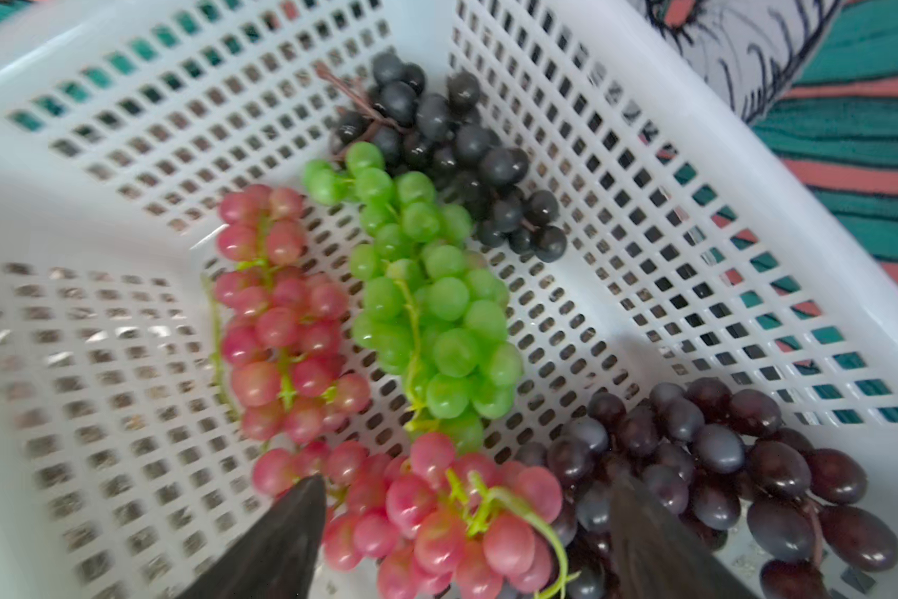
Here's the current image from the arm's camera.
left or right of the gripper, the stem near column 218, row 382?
left
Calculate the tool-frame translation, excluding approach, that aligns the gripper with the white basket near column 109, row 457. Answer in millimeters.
137 mm left and 25 mm down
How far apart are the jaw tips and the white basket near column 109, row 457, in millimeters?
143 mm
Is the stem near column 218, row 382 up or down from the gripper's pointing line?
down
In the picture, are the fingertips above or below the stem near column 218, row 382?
below
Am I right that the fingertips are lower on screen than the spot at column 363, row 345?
yes
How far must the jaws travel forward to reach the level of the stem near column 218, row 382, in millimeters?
78 mm
